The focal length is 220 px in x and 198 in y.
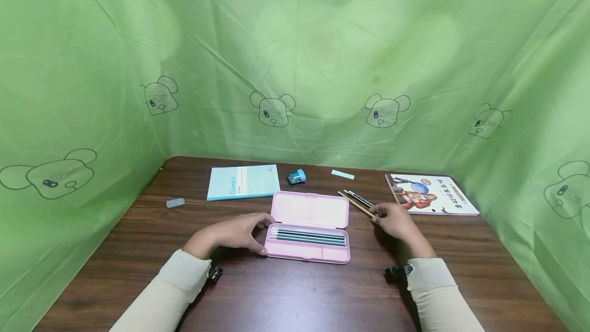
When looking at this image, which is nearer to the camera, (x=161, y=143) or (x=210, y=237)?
(x=210, y=237)

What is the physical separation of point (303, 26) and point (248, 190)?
0.477 m

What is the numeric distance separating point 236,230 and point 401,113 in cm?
54.8

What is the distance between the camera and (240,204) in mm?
630

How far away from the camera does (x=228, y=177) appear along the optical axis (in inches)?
27.54

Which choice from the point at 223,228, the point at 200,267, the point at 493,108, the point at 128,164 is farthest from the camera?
the point at 493,108

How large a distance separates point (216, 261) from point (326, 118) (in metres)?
0.484

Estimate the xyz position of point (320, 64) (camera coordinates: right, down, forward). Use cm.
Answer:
(5.9, -26.6, 51.7)

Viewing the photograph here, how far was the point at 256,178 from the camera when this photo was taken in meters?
0.702

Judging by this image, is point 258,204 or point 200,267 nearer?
point 200,267

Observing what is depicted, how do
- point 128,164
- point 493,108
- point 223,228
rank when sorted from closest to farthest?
1. point 223,228
2. point 128,164
3. point 493,108

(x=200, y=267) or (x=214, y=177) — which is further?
(x=214, y=177)

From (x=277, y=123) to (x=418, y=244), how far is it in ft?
1.563

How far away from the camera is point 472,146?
2.319 feet

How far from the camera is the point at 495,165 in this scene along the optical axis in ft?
1.977

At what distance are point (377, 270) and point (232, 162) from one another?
0.560m

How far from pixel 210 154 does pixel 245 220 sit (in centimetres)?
37.6

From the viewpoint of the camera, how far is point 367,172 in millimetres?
794

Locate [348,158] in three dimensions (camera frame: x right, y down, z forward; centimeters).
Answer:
(18.0, -2.9, 74.6)

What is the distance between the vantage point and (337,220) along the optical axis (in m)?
0.571

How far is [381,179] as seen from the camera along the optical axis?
0.764 m

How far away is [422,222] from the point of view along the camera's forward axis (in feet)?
2.007

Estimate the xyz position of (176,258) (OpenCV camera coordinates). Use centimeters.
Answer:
(-20.7, 17.8, 39.1)
